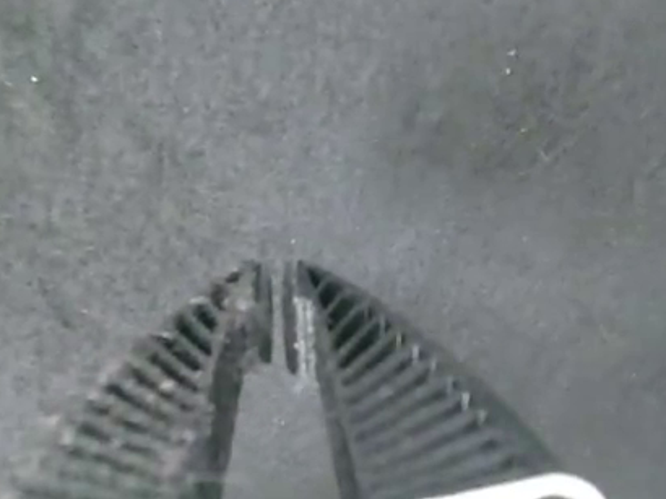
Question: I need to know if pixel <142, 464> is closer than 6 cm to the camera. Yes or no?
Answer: no

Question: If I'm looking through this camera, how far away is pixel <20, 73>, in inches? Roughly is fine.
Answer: The estimated depth of pixel <20, 73> from the camera is 6 in.

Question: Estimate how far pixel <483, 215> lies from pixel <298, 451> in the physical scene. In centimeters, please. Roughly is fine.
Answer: As the crow flies, pixel <298, 451> to pixel <483, 215> is 7 cm.

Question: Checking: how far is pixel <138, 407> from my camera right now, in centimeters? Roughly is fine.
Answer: From where the picture was taken, pixel <138, 407> is about 9 cm away.

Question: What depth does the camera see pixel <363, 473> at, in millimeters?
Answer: Measured from the camera, pixel <363, 473> is 87 mm away.

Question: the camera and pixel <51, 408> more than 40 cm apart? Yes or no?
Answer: no

